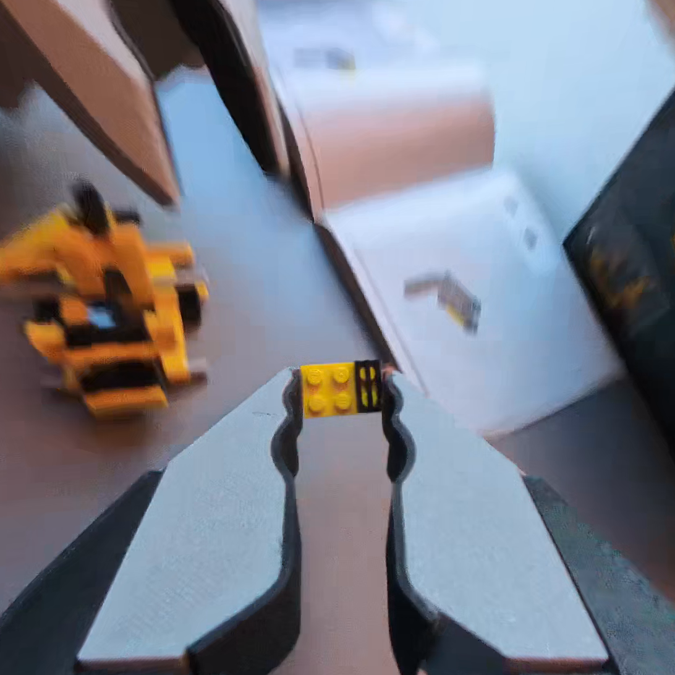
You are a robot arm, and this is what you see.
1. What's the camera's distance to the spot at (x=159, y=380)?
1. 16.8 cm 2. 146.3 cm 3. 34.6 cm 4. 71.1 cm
1. 16.8 cm
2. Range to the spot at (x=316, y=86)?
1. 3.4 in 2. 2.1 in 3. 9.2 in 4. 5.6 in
3. 9.2 in
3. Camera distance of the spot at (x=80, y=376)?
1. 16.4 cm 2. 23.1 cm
1. 16.4 cm
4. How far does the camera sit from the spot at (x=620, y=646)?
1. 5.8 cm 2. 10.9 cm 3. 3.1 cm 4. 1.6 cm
1. 5.8 cm
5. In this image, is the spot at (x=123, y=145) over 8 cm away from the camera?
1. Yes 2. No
1. Yes
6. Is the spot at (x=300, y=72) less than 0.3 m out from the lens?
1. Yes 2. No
1. Yes
